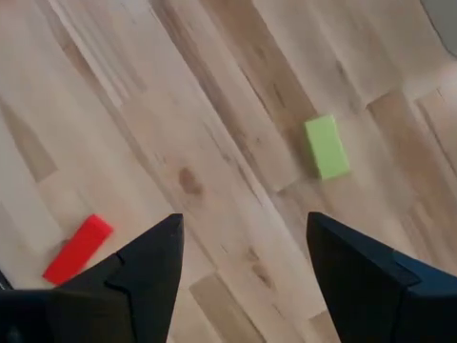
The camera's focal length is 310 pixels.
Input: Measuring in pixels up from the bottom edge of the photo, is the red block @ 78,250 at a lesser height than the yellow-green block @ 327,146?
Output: yes
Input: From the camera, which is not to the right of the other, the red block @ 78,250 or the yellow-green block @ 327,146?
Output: the red block
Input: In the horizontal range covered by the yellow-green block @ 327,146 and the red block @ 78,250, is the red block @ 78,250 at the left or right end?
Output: left
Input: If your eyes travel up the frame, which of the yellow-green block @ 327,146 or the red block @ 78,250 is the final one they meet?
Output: the yellow-green block
